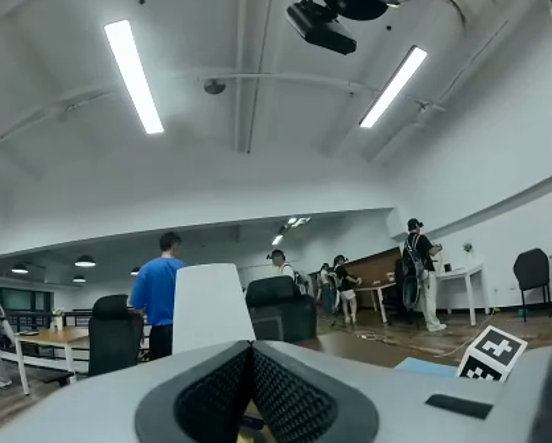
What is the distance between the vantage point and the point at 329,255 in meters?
6.03

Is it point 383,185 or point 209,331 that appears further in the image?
point 383,185

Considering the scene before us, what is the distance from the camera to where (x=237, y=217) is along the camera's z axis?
3.06 metres

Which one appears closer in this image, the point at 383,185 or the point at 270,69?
the point at 270,69

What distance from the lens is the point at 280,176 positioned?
11.406 feet

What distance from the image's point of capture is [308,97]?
2.74m

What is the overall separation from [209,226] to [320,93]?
2.65 metres

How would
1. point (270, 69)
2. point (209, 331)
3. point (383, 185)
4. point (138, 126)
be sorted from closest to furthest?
point (209, 331) < point (270, 69) < point (138, 126) < point (383, 185)

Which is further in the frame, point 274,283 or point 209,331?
point 274,283

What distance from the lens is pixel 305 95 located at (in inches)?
106.68

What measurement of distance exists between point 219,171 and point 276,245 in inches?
122.22

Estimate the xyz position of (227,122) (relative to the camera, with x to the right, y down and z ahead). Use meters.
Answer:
(-0.744, -1.608, 2.995)

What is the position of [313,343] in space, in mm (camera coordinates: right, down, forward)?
(212, 641, 940)

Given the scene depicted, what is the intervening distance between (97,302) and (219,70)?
9.256 feet

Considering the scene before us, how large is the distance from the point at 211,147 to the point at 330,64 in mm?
2284

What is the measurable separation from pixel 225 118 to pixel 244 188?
45.77 inches

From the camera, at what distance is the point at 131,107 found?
2263 millimetres

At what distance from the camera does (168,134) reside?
2.92 metres

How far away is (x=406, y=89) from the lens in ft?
8.15

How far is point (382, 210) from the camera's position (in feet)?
13.10

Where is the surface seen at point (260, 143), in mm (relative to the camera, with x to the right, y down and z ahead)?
(-249, -1362, 3369)

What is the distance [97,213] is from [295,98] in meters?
3.60

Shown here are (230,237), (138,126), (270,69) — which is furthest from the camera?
(230,237)
